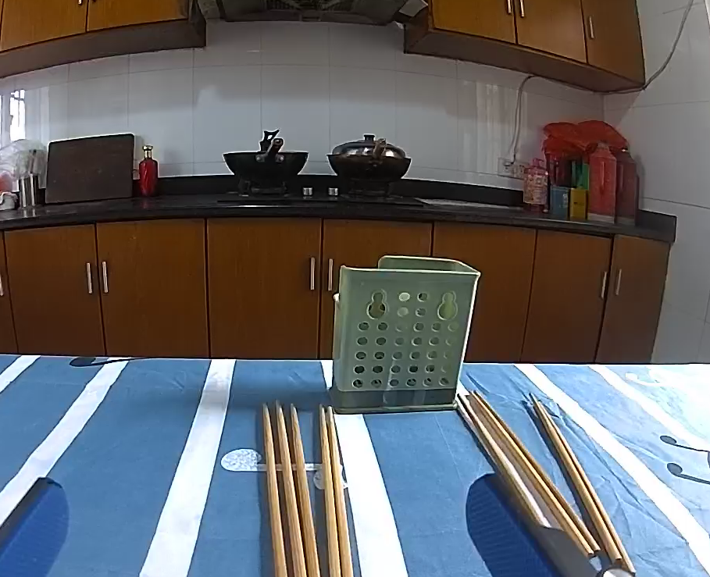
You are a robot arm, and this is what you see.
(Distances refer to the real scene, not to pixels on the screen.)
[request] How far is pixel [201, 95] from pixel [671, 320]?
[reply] roughly 2.26 meters
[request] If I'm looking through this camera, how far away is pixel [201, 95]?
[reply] It's 1.91 meters away.
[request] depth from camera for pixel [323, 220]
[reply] Its depth is about 1.55 meters.
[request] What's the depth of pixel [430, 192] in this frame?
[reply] Looks like 2.16 meters.
